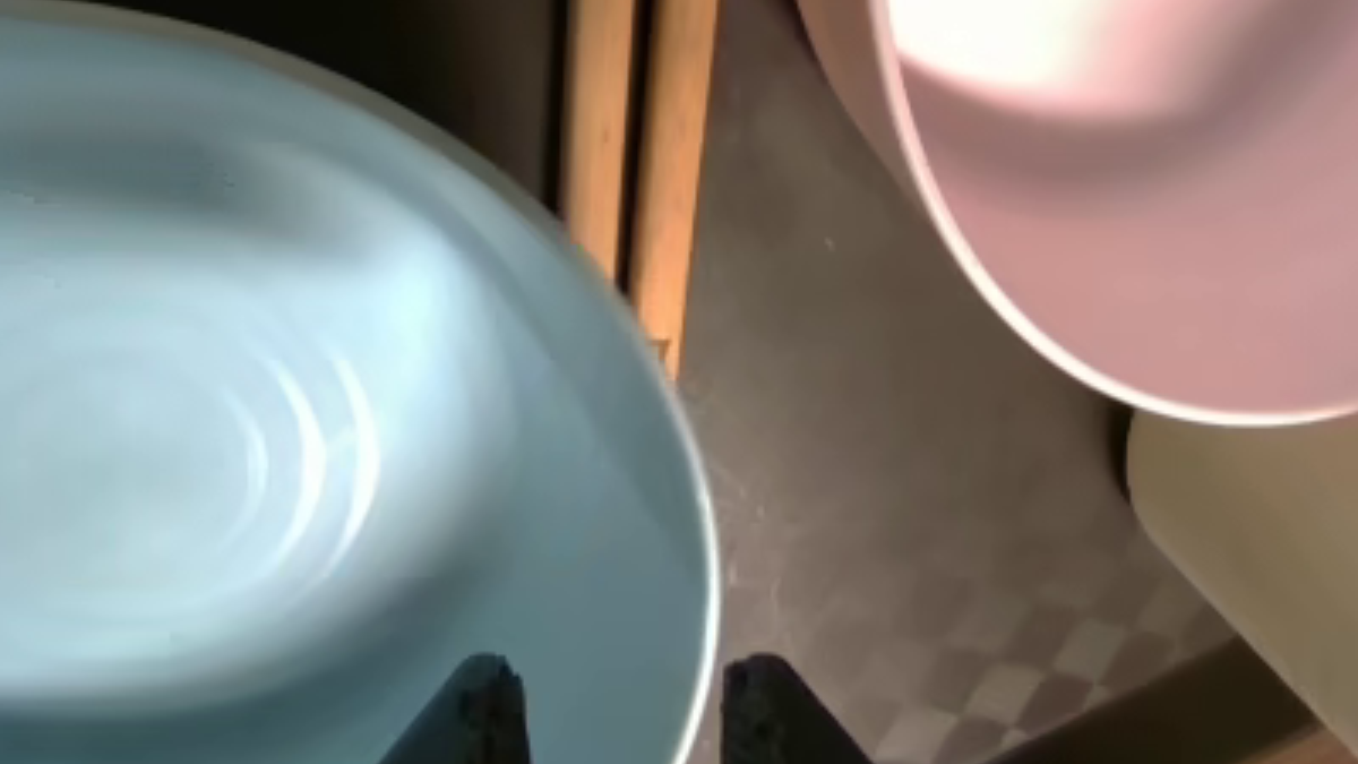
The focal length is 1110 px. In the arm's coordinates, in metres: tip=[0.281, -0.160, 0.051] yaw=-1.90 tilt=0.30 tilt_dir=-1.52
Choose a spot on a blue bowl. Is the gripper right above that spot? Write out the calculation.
Blue bowl: pixel (96, 405)
Where the gripper would land: (506, 478)
Error right in the picture ≈ -0.047 m
Error up in the picture ≈ 0.010 m
Picture right, in the arm's axes = (cos(yaw), sin(yaw)) = (cos(-1.90), sin(-1.90)) = (-0.323, -0.946)
Picture up, in the arm's axes = (-sin(yaw), cos(yaw)) = (0.946, -0.323)
Move = error right × picture right + error up × picture up = -0.047 × (-0.323, -0.946) + 0.010 × (0.946, -0.323) = (0.025, 0.041) m
New position = tip + move = (0.281, -0.160) + (0.025, 0.041) = (0.306, -0.119) m
Distance to move = √(0.025² + 0.041²) = 0.048 m
Lined up (within 0.02 m)? 0.048 ≥ 0.02, so no
